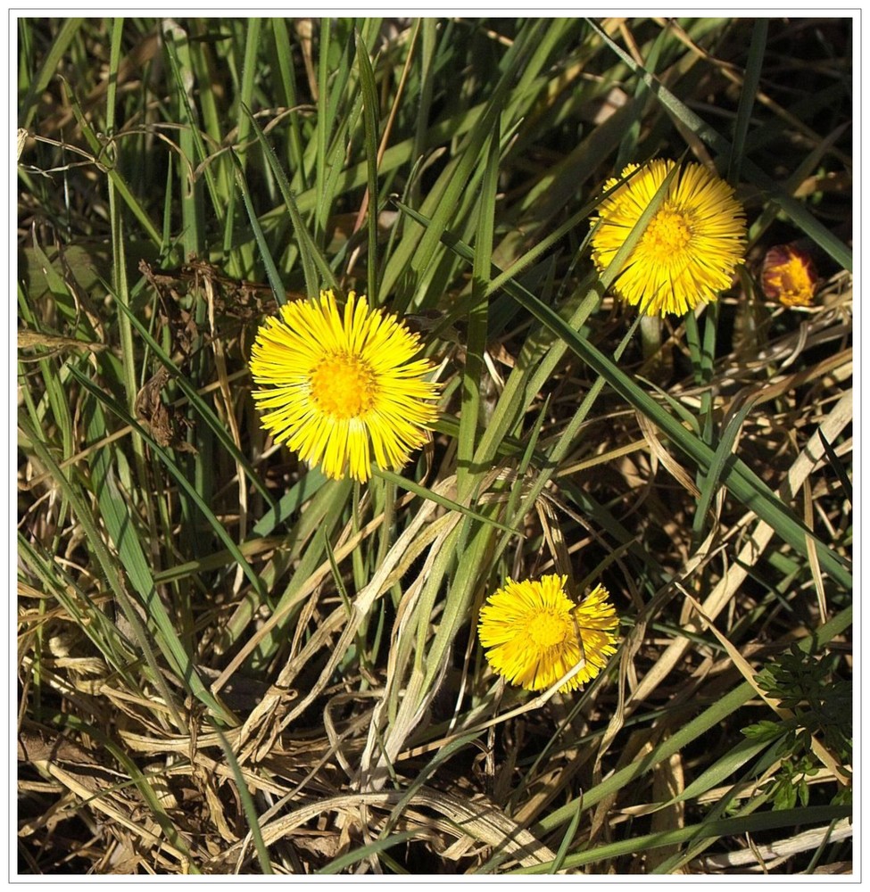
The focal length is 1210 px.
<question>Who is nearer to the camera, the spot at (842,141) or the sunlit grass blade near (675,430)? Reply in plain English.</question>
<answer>Should be the sunlit grass blade near (675,430).</answer>
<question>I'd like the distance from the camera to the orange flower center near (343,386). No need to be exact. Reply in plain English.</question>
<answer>About 190 mm from the camera.</answer>
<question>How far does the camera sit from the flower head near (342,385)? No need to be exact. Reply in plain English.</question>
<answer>190 mm, roughly.</answer>
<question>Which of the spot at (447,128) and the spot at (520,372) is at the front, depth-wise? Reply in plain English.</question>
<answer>It's the spot at (520,372).</answer>
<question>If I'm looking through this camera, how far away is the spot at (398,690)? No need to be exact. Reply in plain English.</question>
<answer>Its depth is about 221 mm.</answer>
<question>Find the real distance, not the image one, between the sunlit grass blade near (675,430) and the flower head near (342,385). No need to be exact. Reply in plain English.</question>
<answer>Somewhere around 62 mm.</answer>
